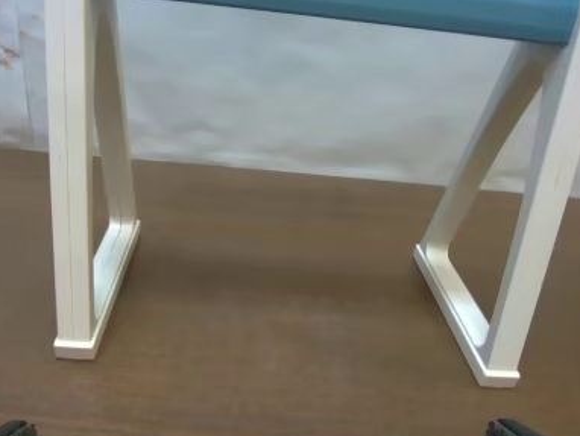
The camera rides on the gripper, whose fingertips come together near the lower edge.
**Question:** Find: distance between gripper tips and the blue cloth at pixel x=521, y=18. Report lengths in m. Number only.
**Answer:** 0.268

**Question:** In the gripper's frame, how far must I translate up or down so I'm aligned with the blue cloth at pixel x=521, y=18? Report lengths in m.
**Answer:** up: 0.069

